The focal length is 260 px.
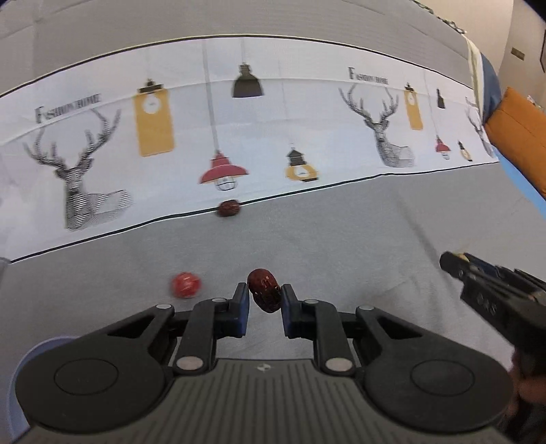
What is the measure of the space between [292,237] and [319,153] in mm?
207

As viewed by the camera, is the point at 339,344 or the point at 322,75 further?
the point at 322,75

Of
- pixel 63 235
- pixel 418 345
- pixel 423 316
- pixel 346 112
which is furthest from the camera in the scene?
pixel 346 112

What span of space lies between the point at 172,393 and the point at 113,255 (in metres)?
0.302

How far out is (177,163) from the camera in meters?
0.381

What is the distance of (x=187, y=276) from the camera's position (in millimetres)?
266

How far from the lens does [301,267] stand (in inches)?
12.16

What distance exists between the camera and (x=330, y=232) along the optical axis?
1.162ft

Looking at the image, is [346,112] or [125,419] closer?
[125,419]

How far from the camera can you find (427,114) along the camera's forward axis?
552 mm

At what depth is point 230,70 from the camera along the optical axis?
1.223 ft

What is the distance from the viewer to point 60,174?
0.314 meters

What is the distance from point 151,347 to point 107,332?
19 mm

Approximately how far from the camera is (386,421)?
3.7cm

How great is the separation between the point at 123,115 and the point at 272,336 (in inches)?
15.37

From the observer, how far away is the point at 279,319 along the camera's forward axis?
260 millimetres

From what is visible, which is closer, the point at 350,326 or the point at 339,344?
the point at 339,344

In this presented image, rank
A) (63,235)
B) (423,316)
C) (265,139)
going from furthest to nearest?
(265,139) → (63,235) → (423,316)

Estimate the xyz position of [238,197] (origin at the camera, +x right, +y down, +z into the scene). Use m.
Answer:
(-0.042, -0.046, 0.382)

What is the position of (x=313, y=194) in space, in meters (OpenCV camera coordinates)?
(0.076, -0.055, 0.406)

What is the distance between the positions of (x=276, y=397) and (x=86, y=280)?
1.031 ft

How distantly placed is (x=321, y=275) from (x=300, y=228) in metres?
0.078

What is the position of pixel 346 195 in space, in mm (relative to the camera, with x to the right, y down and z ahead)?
(135, -55, 412)
